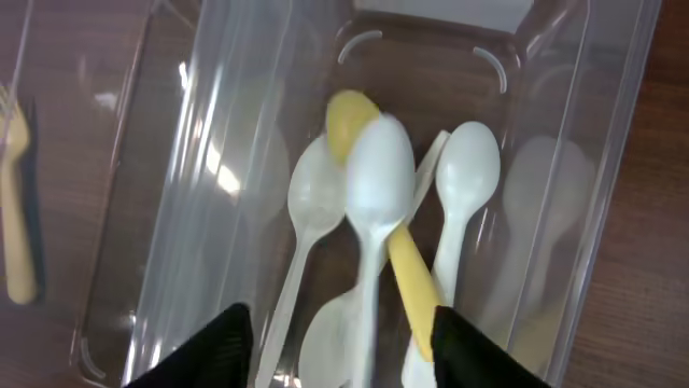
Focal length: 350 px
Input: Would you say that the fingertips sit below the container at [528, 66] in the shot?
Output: Yes.
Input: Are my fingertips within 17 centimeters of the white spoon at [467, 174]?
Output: Yes.
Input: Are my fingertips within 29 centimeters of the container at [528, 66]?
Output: Yes.
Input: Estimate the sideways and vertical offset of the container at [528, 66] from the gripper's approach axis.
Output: 10.6 centimeters to the right / 5.5 centimeters up.
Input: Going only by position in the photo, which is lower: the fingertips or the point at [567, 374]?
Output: The point at [567, 374].
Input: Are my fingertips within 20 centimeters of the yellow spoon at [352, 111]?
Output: Yes.
